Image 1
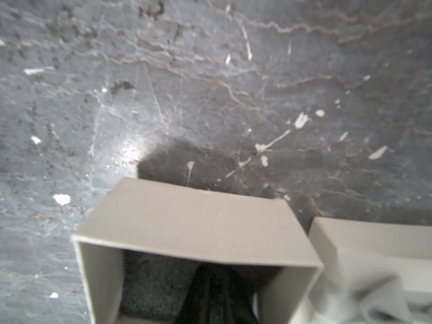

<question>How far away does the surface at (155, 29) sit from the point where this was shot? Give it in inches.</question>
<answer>~2.4 inches.</answer>
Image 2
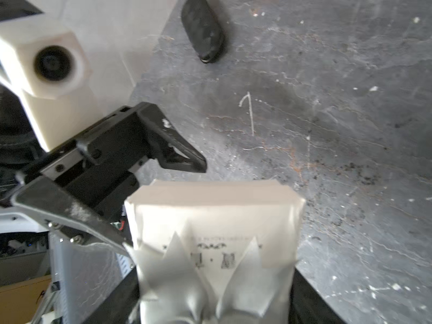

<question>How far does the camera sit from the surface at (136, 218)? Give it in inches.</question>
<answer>~2.8 inches.</answer>
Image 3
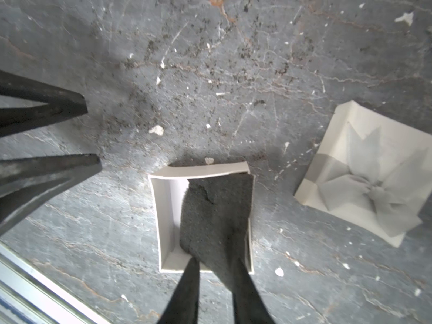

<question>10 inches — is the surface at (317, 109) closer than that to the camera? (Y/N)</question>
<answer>Y.</answer>
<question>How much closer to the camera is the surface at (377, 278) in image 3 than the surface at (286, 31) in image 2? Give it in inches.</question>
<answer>4.3 inches.</answer>
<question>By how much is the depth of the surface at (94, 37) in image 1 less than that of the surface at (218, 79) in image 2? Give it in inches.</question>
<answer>10.5 inches.</answer>
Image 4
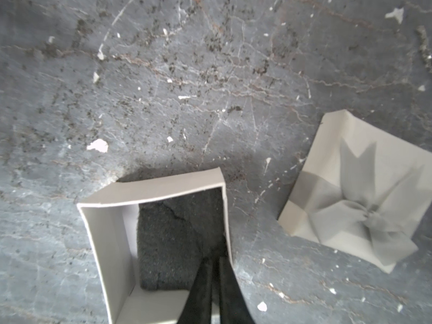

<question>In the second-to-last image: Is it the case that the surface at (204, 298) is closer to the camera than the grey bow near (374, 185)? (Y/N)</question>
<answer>N.</answer>
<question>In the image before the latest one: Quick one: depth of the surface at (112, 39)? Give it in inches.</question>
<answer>~6.0 inches.</answer>
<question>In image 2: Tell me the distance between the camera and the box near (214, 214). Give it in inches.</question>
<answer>~2.8 inches.</answer>
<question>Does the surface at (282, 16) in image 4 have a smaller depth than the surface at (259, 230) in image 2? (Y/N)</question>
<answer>N.</answer>
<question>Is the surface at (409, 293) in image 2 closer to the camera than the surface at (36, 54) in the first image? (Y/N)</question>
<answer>N.</answer>
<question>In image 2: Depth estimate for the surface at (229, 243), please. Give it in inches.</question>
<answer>~2.8 inches.</answer>
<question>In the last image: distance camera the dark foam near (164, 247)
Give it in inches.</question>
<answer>~4.7 inches.</answer>
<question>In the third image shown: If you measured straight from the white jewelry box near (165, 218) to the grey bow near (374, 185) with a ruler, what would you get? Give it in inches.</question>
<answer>~6.2 inches.</answer>
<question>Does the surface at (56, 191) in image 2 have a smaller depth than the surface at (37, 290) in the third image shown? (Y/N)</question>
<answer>Y.</answer>
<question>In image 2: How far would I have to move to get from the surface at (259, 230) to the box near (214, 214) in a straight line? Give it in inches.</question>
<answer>~0.7 inches.</answer>
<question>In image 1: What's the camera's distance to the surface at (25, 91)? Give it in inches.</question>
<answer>~2.8 inches.</answer>
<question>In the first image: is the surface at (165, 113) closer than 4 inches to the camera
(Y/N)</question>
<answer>Y.</answer>
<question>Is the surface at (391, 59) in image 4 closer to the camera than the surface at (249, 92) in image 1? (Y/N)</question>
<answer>N.</answer>
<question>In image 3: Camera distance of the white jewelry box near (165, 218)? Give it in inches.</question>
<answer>~6.0 inches.</answer>
